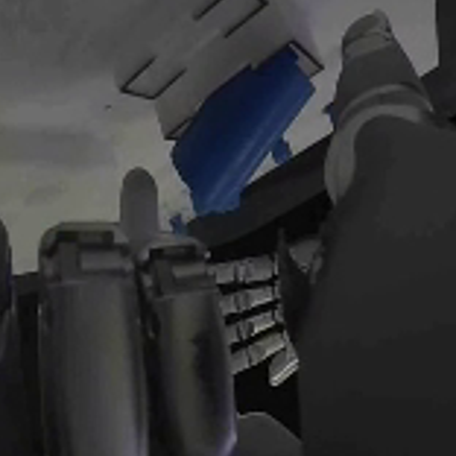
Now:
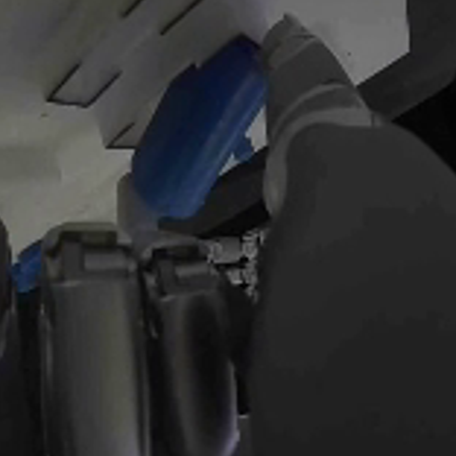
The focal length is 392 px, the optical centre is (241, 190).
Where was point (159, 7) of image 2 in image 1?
[226, 12]
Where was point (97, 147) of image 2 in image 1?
[156, 137]
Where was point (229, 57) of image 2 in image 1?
[279, 62]
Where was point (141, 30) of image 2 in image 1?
[210, 32]
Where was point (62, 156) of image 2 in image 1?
[119, 145]
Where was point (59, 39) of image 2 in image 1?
[135, 36]
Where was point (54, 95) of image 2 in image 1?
[126, 86]
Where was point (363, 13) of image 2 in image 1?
[397, 26]
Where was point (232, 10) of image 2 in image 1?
[285, 19]
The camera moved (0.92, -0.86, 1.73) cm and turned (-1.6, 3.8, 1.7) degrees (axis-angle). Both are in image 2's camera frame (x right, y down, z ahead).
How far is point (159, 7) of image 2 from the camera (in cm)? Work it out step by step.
Same point in image 1: (226, 12)
Lens distortion: too large to triangulate
Estimated depth ≈ 10.5 cm
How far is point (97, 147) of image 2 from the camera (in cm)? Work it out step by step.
Same point in image 1: (156, 137)
Lens distortion: too large to triangulate
Estimated depth ≈ 19.8 cm
